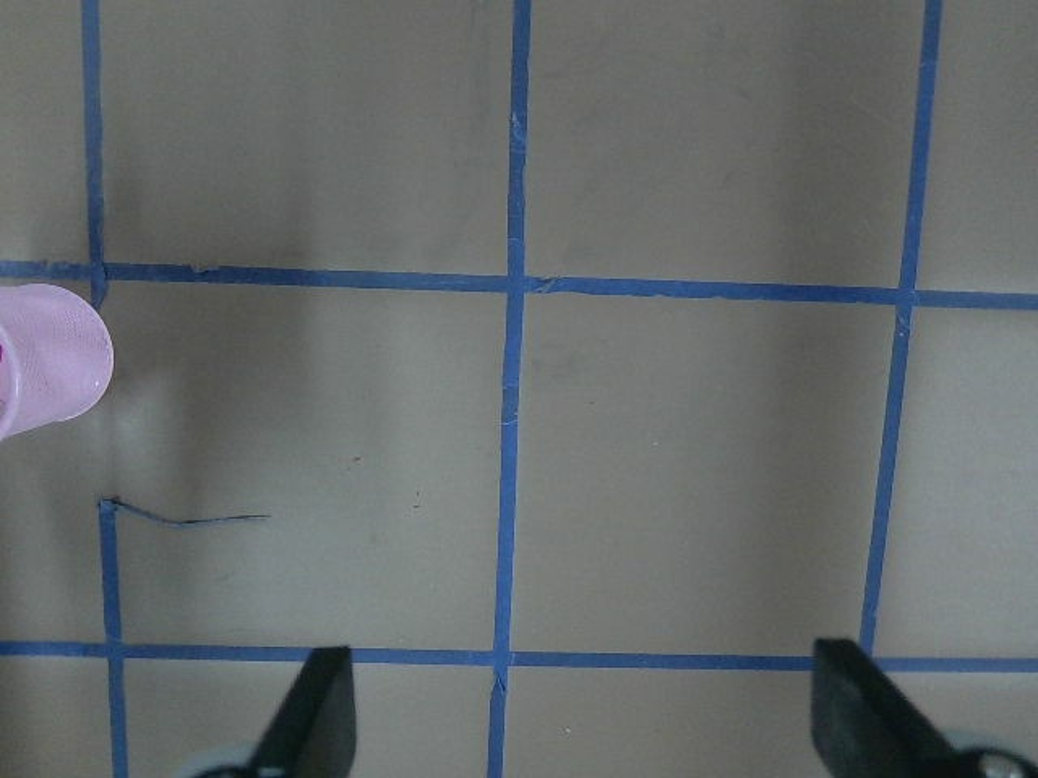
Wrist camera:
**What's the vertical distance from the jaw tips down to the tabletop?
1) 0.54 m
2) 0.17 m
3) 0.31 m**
3

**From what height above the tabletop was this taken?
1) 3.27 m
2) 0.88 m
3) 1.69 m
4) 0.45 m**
4

